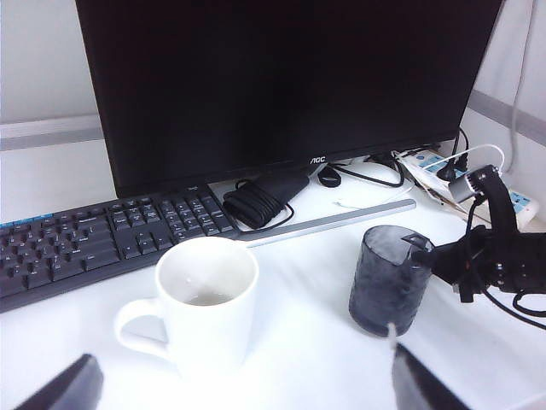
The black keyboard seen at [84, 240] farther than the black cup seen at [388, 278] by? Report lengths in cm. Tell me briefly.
My estimate is 9.6 centimetres.
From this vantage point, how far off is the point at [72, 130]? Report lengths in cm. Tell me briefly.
Approximately 60.7 centimetres.
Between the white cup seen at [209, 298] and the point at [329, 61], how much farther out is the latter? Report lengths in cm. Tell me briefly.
7.5 centimetres behind.
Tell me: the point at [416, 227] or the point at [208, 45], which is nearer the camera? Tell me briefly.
The point at [208, 45], by the look of it.
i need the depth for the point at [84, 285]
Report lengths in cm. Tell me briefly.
About 45.2 centimetres from the camera.
